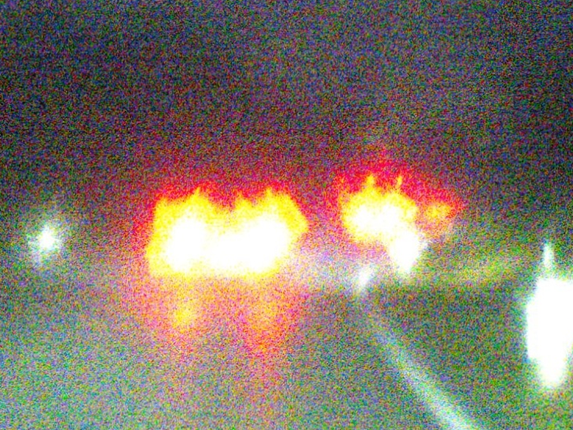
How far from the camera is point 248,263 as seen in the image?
44.7 meters

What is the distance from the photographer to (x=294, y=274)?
44.7 m

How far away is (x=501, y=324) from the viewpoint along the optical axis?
2175cm

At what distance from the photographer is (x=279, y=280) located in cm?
4460

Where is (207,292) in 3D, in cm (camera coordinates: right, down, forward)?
(-130, 127, 4465)

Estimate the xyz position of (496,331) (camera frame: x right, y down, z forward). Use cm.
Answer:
(168, 93, 2182)

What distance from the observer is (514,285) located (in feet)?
72.0

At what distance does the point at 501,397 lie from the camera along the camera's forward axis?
22027 millimetres

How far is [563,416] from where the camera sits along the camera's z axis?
19.6 metres

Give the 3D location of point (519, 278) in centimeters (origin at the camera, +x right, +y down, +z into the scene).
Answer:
(187, 50, 2176)

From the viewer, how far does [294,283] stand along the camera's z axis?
45.1m

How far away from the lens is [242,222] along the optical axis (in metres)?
44.7
